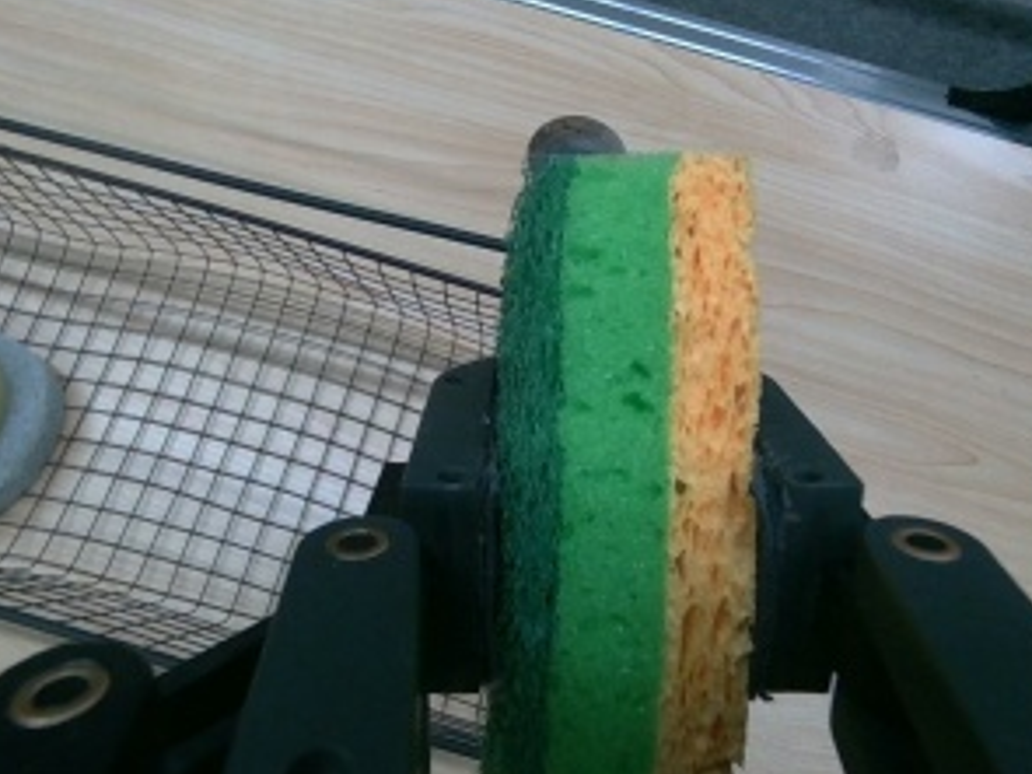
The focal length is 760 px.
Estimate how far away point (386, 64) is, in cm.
38.9
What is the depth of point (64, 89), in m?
0.37
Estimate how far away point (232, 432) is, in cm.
31.9
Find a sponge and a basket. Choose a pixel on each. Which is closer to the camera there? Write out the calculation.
Sponge: at (631, 285), depth ~ 7.7 cm
Basket: at (250, 344), depth ~ 33.2 cm
Compare the depths: 7.7 < 33.2
Closer to the camera: sponge
